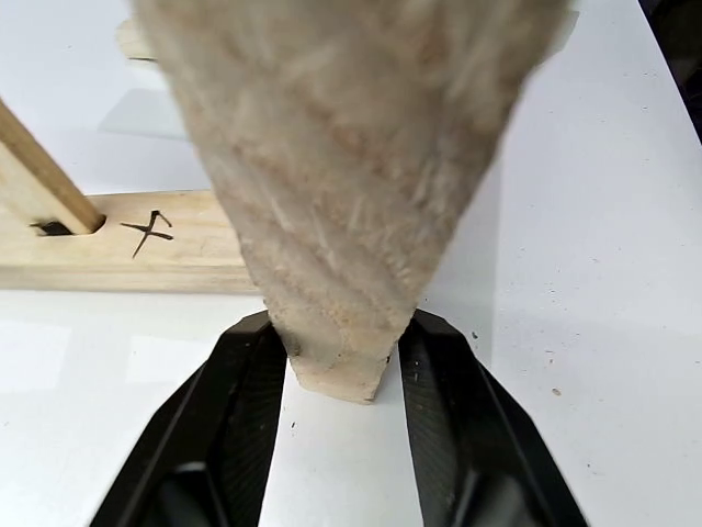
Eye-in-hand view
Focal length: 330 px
Taking depth into account, the point at (598,387) and the point at (133,217) are seven inches apart.
The point at (133,217) sits five inches from the camera.
From the camera's viewpoint, the farther of the point at (88,367) and the point at (267,304) is the point at (88,367).
The depth of the point at (598,387) is five inches.
The point at (174,200) appears at a camera distance of five inches.
Straight-line distance, the point at (88,367) to the point at (344,425): four inches.
Measured from the camera, the point at (344,425) is four inches away.
